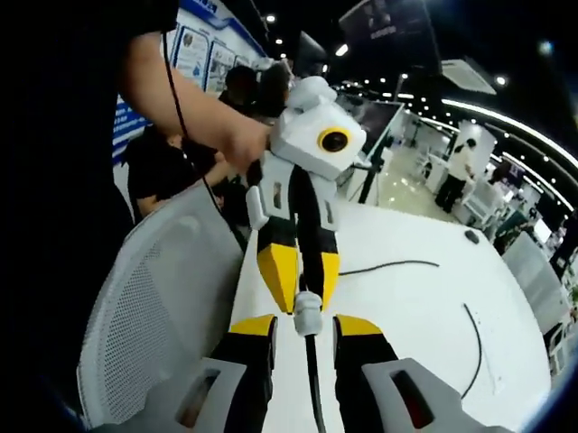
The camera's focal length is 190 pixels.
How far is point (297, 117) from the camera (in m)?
0.133
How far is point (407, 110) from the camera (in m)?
4.220
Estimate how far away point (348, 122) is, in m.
0.134
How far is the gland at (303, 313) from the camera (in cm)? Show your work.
Actual span: about 1.8 cm
Edge pixels: (293, 313), (321, 313)
Span in pixels = 321 - 293 = 28 px
Depth = focal length * actual span / span in pixels = 190 * 1.8 / 28 = 12.2 cm
